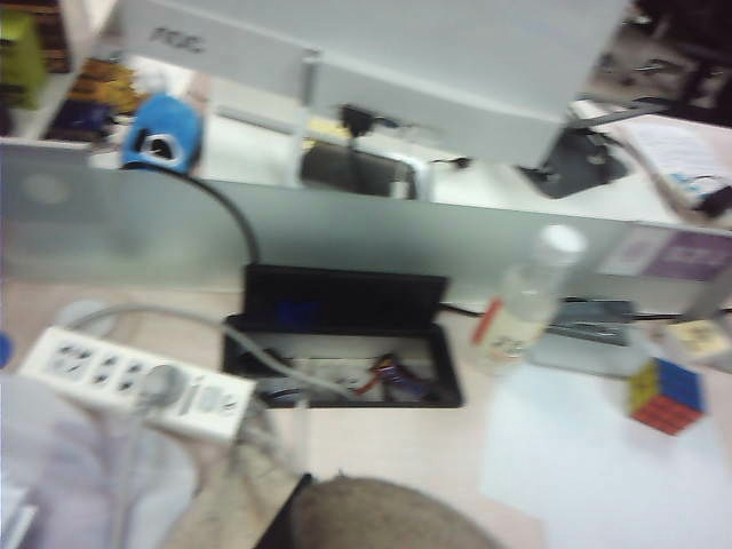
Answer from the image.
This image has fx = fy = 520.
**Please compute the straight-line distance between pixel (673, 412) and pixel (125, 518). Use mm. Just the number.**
560

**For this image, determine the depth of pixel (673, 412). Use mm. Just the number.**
587

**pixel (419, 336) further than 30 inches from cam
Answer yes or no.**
no

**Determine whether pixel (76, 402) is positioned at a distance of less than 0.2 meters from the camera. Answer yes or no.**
no

